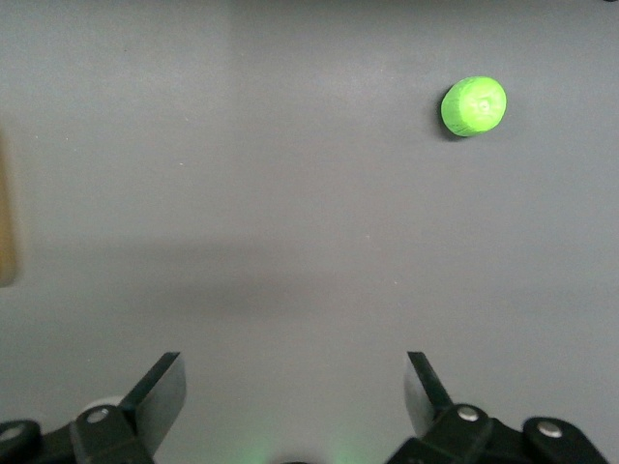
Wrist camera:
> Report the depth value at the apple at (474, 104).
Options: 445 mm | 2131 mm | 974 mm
445 mm
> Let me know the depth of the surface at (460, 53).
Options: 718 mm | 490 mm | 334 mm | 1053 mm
490 mm
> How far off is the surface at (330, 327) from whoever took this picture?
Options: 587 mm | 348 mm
587 mm
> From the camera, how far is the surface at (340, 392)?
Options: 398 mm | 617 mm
617 mm
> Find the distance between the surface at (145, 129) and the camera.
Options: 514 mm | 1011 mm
514 mm
